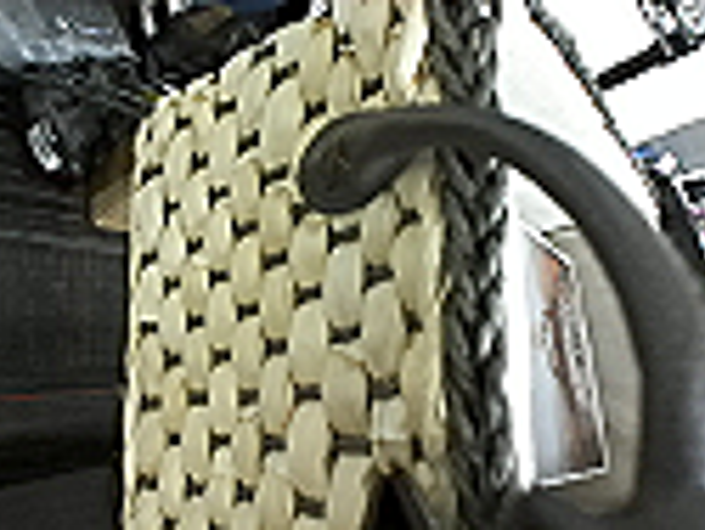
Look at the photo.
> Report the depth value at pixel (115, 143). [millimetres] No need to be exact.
That's 1132 mm.
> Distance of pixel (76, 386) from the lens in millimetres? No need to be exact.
The depth is 943 mm.
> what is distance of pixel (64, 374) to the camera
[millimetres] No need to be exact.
It's roughly 933 mm from the lens.
